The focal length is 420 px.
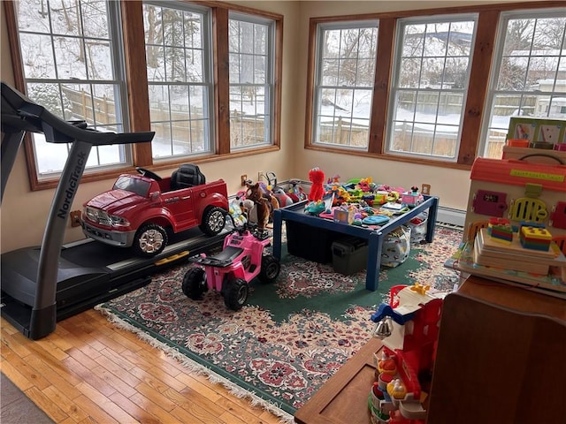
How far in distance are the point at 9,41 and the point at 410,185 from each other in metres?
4.14

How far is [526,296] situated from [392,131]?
4.26m

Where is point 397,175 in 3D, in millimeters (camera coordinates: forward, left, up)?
(5102, -1396, 447)

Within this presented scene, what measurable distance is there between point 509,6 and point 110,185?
163 inches

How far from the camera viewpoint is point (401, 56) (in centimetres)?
486

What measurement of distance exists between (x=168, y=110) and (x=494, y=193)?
3.56 m

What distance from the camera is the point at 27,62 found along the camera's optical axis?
320cm

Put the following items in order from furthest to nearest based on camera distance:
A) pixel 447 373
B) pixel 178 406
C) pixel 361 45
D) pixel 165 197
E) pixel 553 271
pixel 361 45 → pixel 165 197 → pixel 178 406 → pixel 553 271 → pixel 447 373

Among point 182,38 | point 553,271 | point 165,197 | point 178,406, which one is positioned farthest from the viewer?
point 182,38

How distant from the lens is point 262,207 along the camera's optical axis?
4.20m

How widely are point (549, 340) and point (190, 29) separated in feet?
14.2

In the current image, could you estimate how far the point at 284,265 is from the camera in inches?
138

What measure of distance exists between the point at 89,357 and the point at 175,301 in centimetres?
69

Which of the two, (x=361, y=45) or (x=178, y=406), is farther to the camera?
(x=361, y=45)

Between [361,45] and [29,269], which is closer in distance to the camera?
[29,269]

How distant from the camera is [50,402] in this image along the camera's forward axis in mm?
1985

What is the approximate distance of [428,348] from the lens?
4.36 ft

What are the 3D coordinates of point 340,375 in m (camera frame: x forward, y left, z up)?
(1.46, -0.20, -0.57)

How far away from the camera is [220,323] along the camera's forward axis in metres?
2.64

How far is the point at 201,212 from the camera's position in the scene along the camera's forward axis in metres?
3.63

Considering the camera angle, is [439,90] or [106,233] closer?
[106,233]

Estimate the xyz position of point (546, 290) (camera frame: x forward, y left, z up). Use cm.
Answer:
(110, -69, -20)

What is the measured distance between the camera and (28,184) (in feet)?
10.7
